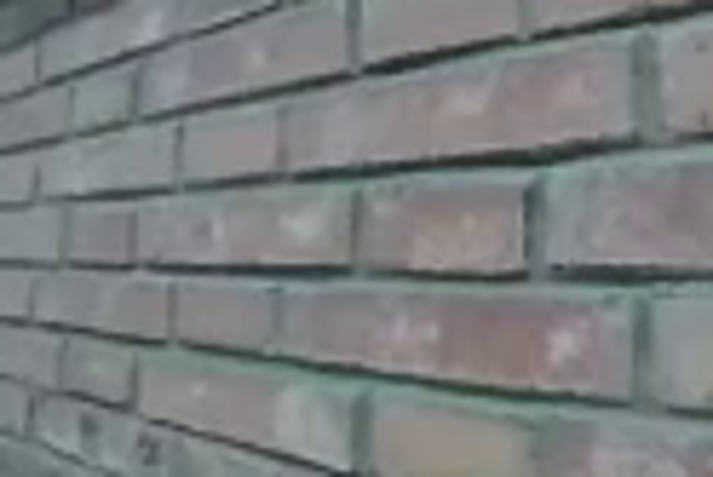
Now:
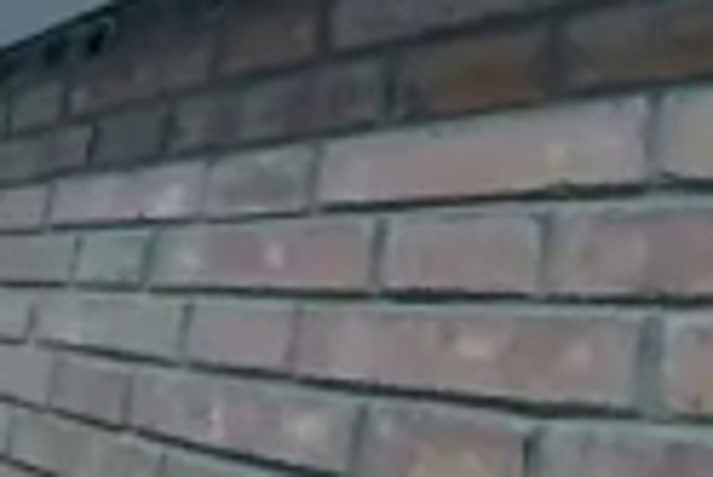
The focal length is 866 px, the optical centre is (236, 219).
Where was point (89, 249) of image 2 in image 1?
[81, 97]
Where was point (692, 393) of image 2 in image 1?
[698, 108]
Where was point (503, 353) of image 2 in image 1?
[493, 104]
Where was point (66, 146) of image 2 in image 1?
[47, 0]
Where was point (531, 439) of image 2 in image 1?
[532, 190]
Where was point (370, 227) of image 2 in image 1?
[345, 4]
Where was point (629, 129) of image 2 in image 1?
out of view
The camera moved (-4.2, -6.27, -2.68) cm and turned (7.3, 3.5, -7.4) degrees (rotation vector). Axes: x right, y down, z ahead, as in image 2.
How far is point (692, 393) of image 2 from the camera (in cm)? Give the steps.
Match in image 1: (698, 108)
Lens distortion: too large to triangulate
Depth by eye ≈ 39.0 cm
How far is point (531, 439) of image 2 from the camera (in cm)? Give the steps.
Match in image 1: (532, 190)
Lens distortion: too large to triangulate
Depth by eye ≈ 44.9 cm
